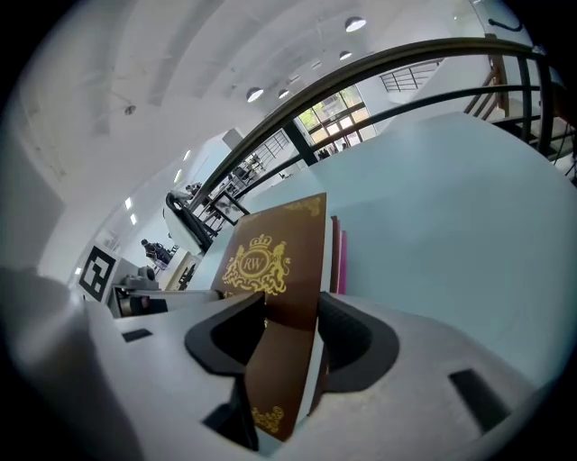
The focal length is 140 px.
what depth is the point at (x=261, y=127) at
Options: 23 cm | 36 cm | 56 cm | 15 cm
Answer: 56 cm
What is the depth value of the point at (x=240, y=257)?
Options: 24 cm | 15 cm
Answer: 15 cm
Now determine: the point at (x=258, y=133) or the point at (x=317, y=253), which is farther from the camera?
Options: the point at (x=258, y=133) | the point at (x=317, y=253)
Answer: the point at (x=258, y=133)
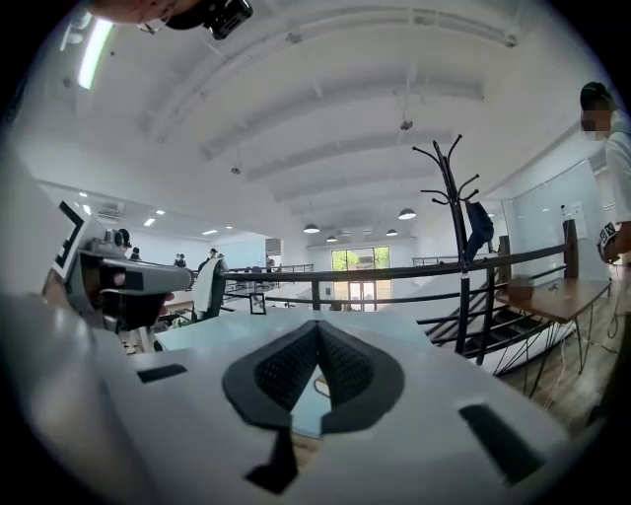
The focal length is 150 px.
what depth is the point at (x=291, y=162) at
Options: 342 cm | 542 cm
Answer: 342 cm
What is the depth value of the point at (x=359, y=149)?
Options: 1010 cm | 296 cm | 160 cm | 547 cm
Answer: 296 cm
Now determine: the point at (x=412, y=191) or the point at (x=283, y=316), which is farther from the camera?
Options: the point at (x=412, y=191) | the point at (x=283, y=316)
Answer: the point at (x=412, y=191)
